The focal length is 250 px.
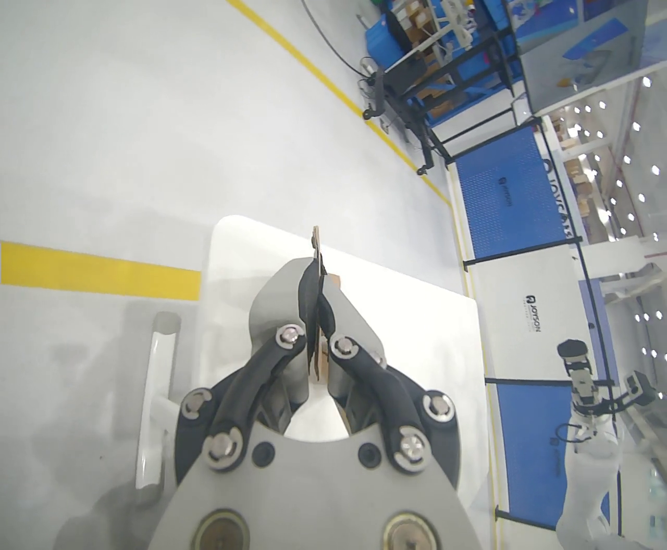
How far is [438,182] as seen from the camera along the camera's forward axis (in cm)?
317.6

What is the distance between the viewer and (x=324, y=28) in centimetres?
177.1

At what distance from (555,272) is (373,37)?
121.20 inches

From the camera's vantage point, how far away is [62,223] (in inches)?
23.75

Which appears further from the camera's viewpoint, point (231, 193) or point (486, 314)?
point (486, 314)

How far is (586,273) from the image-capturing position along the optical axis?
236.7 centimetres

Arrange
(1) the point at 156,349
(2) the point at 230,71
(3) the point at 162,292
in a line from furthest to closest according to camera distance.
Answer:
(2) the point at 230,71, (3) the point at 162,292, (1) the point at 156,349

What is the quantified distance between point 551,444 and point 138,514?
355.1 centimetres

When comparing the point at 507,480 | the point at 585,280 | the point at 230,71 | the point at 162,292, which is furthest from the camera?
the point at 507,480

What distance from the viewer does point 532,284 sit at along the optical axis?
271.0cm

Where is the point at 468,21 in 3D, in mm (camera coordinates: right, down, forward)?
(1220, -2113, 1837)

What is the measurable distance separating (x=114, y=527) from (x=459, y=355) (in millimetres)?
1008

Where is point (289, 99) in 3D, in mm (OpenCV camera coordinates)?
(-160, -990, 1336)

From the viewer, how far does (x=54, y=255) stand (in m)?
0.582

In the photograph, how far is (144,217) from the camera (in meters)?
0.747

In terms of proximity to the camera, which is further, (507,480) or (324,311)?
(507,480)

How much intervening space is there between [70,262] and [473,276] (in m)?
3.734

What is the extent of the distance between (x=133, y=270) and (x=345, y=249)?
103.0cm

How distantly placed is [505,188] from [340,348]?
13.079 ft

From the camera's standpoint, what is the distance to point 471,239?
330.3 centimetres

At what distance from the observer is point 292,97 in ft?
4.455

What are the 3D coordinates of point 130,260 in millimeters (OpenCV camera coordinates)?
(-546, -56, 702)

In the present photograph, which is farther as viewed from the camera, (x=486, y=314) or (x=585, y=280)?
(x=486, y=314)
